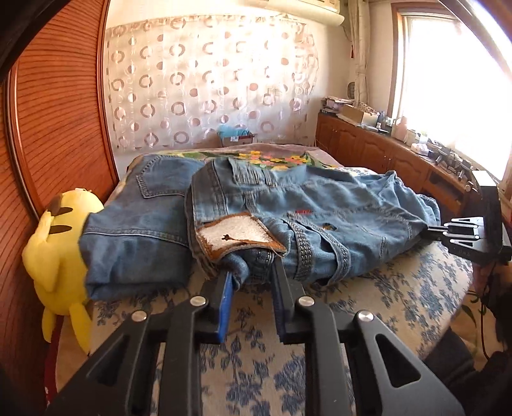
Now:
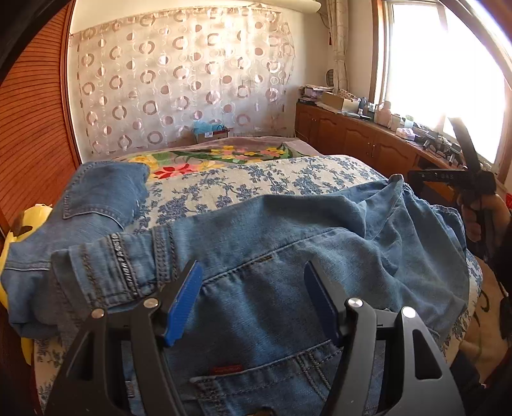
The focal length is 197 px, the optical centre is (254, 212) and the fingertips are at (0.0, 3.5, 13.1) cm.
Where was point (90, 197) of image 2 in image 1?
[169, 183]
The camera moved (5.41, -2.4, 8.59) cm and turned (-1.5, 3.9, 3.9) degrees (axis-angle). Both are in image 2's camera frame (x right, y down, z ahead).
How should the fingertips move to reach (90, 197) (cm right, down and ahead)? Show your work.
In image 1: (169, 183)
Lens distortion: too large to triangulate
Depth ≈ 18.1 cm
Right of the camera ≈ -20.4 cm
Down from the camera ≈ -1.9 cm
From the fingertips = (right, down, depth) - fingertips = (-20.4, -1.9, 18.1) - (0.0, 3.5, 13.1) = (-20.4, -5.4, 5.0) cm
Between the fingers? no
